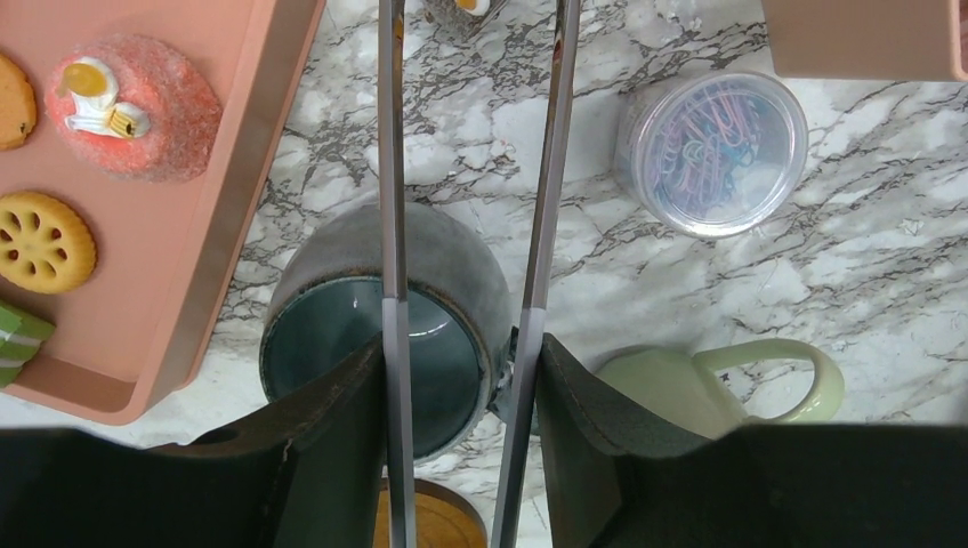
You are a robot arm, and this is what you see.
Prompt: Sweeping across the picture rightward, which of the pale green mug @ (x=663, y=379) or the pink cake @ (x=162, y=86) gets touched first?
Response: The pink cake.

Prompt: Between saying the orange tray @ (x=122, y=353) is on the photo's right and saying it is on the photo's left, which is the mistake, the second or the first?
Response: The first.

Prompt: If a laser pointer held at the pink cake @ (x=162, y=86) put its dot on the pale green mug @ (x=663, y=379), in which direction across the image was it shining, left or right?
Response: Right.

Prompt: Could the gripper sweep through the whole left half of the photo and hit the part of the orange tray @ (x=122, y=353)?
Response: Yes.

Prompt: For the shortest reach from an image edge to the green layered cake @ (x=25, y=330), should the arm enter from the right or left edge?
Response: Left.

